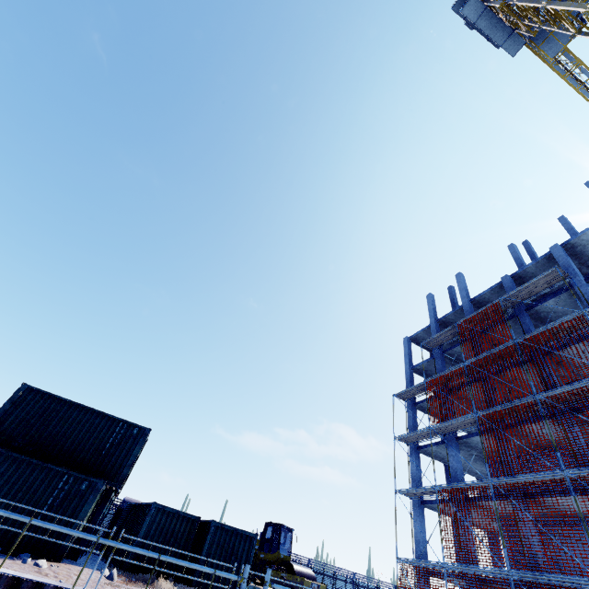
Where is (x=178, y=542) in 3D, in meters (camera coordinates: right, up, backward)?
(-5.37, -11.44, -13.58)

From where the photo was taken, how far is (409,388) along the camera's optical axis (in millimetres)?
26641

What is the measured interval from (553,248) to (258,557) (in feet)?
97.9

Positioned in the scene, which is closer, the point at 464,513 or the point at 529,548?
the point at 529,548

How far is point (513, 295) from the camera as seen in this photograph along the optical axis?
72.9ft

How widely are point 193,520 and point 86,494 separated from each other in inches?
210

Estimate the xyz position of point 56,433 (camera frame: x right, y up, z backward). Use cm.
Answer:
(-1060, -621, -1312)

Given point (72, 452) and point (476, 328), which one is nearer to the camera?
point (72, 452)

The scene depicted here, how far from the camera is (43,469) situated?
1132cm

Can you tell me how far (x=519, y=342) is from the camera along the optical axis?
19922 millimetres

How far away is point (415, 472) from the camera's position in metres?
24.4

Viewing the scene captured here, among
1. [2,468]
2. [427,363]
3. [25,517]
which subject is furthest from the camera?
[427,363]

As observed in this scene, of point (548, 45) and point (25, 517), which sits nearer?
point (25, 517)

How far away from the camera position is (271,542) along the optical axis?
17906 millimetres

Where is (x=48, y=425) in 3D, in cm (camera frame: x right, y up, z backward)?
(-1100, -586, -1316)

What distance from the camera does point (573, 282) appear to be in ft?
66.3

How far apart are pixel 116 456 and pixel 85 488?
6.62 ft

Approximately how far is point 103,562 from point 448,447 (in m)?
23.2

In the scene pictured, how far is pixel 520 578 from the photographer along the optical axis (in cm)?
1411

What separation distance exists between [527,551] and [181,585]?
16.1 metres

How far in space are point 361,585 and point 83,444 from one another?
75.6 feet

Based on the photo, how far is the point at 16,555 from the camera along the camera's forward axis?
9.90 meters

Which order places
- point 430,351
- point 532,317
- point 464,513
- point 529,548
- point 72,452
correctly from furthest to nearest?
point 430,351
point 532,317
point 464,513
point 529,548
point 72,452
